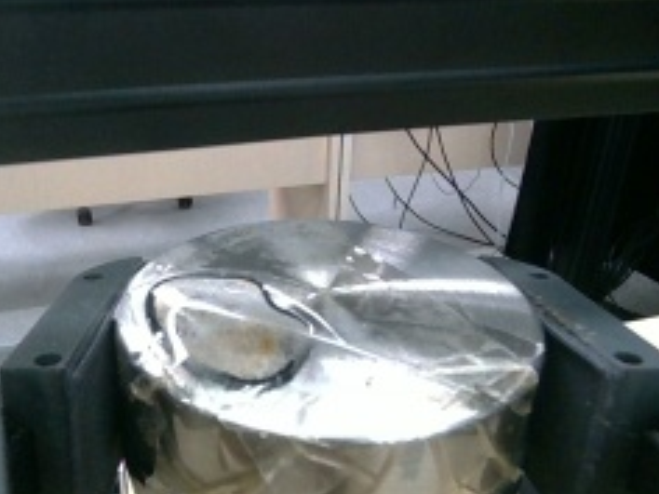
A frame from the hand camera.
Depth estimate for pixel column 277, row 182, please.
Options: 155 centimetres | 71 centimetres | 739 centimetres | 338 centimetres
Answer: 155 centimetres
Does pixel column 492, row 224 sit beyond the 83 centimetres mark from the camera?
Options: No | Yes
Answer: Yes
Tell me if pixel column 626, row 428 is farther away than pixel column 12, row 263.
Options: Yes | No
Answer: No
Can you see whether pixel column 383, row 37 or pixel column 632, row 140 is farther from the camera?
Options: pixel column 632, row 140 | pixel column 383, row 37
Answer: pixel column 632, row 140
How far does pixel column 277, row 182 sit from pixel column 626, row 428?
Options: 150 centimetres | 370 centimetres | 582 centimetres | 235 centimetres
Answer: 150 centimetres
